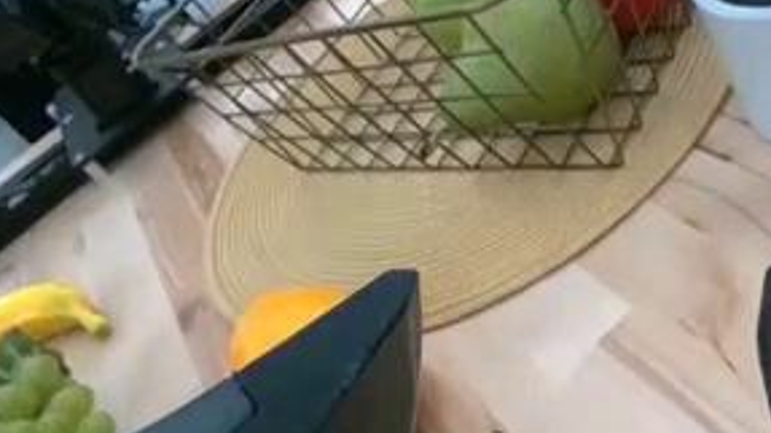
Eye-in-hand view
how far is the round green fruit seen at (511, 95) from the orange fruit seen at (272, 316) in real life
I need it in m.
0.153 m.
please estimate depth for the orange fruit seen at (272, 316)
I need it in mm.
384 mm.
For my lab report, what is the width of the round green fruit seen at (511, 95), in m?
0.093 m.
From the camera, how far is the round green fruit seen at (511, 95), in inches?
17.0 in.
